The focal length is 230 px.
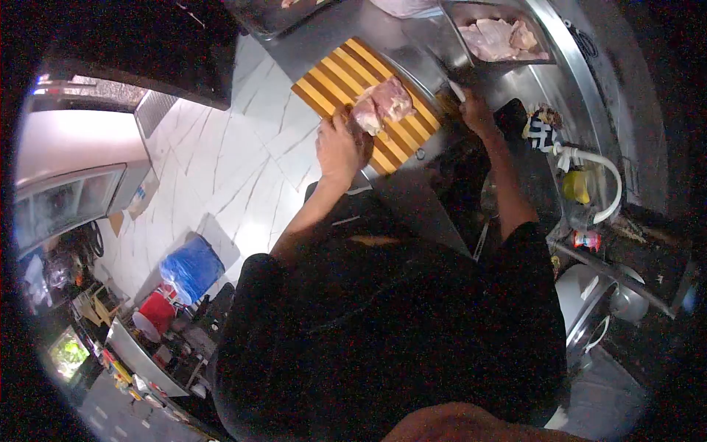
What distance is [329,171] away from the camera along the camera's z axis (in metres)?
0.372

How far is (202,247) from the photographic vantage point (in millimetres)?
1298

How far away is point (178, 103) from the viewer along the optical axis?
1060 millimetres

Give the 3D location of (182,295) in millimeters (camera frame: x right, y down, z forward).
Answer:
(-1085, 491, 993)

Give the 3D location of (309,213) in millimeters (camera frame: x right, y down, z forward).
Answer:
(-83, -3, 366)

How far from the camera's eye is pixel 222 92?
3.586 feet

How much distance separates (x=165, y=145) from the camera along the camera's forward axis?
1.181m

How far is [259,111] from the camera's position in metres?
1.165

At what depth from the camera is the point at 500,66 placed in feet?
1.520

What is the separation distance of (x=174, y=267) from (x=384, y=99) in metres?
1.418

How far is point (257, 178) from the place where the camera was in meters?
1.276

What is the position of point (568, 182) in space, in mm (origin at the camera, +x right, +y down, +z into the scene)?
(769, -122, 561)

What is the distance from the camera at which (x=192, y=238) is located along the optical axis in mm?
1287
